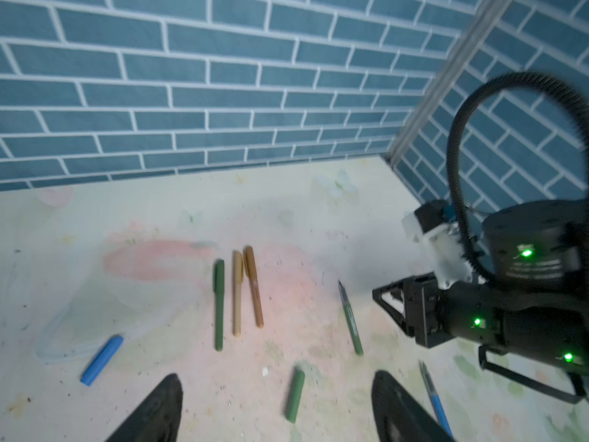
**Say whether the blue pen at x=427, y=382 is left of the gripper. True or false?**
false

**Is the green pen at x=344, y=297 left or right of the gripper, and by how much?**
right: 13.0 cm

**how far till the fingertips are even with the blue pen at x=427, y=382**
about 20.5 cm

**How far must the jaws travel forward to reach the level of the green pen at x=344, y=297?**
about 30.6 cm

